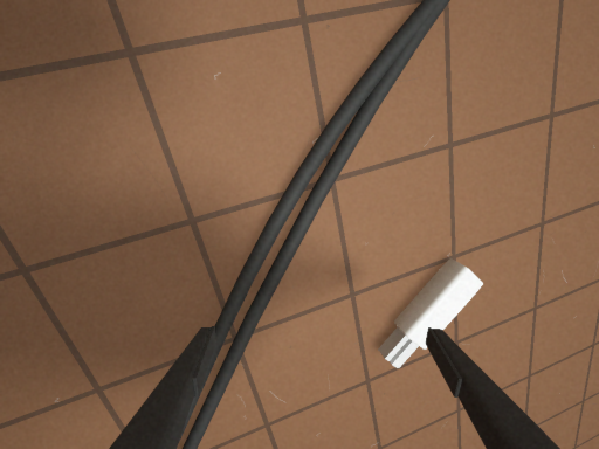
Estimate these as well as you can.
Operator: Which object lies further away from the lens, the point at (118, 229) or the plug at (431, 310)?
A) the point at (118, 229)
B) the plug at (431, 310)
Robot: B
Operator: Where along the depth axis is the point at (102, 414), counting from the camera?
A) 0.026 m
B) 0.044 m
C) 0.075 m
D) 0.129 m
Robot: D
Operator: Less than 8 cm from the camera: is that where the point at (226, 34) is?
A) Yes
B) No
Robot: B
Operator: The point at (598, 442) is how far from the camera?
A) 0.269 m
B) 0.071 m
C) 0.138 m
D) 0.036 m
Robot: A
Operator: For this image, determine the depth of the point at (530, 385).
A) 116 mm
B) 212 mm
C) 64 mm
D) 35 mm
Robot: B
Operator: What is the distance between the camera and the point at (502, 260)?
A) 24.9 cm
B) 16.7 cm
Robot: B
